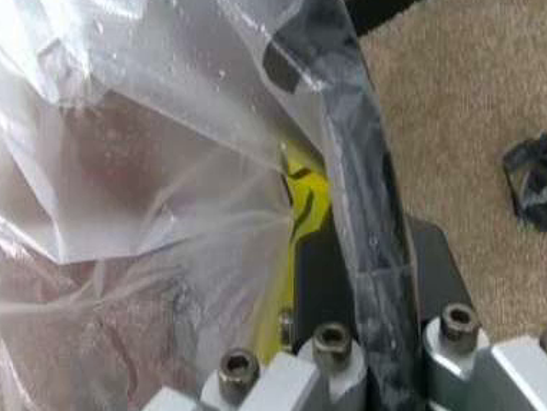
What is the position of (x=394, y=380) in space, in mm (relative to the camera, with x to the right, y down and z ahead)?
(24, 25, 89)

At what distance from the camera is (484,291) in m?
0.376

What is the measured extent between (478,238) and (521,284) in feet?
0.146

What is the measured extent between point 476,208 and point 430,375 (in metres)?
0.341

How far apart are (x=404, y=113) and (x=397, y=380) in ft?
1.274

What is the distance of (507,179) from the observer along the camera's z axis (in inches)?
15.17

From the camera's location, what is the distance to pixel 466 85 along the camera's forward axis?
1.392ft

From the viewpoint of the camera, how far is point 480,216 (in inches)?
15.43

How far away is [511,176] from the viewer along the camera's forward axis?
15.08 inches

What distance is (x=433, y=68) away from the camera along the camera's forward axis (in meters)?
0.446

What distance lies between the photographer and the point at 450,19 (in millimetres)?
446

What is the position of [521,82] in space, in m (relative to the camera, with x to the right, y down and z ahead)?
(0.221, -0.082, 0.398)

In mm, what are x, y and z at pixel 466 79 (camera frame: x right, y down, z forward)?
(181, -89, 426)

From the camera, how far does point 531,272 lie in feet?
1.182

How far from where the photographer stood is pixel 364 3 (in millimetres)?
463
